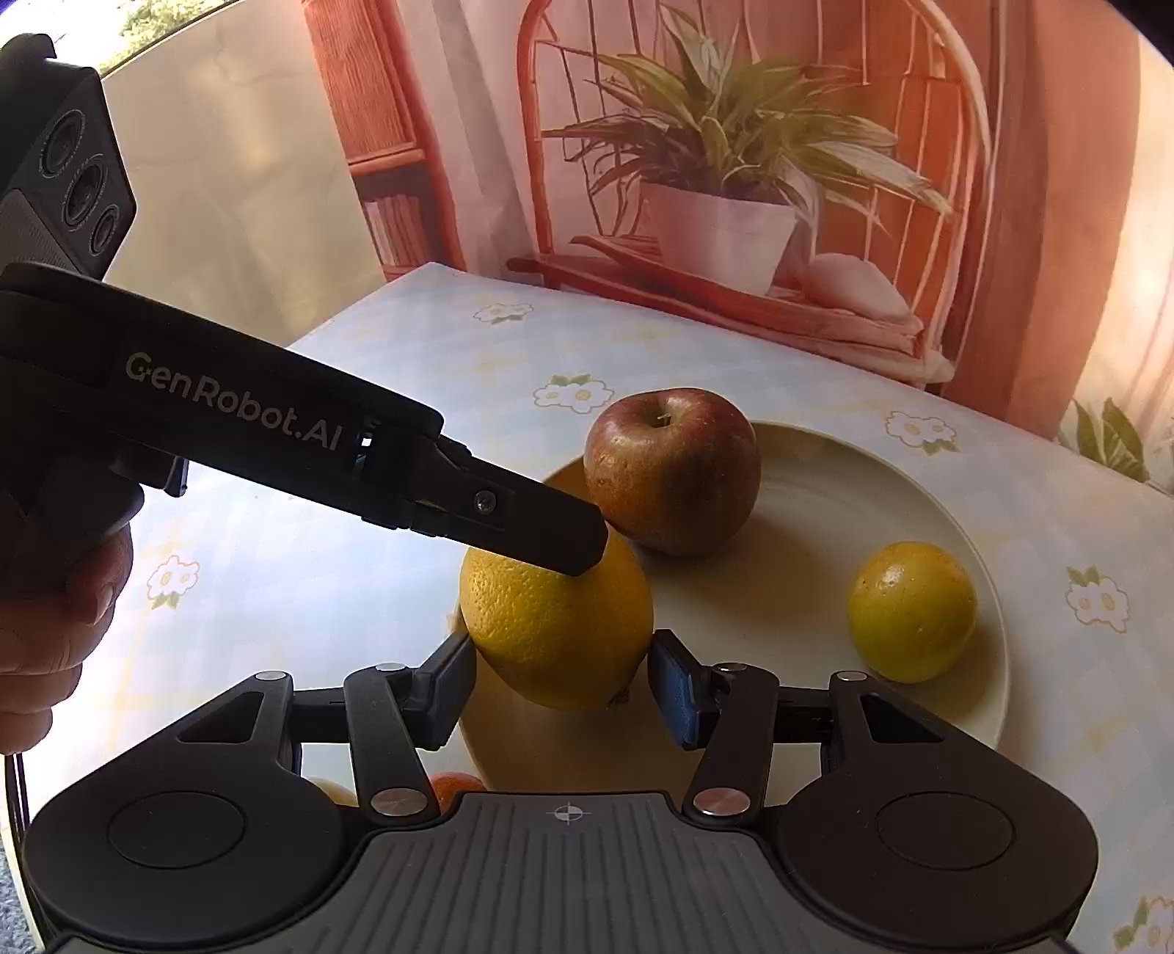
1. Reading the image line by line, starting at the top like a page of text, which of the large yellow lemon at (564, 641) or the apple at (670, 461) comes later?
The large yellow lemon.
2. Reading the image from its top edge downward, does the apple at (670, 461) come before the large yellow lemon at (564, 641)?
Yes.
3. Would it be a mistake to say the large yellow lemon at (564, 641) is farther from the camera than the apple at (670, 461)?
Yes.
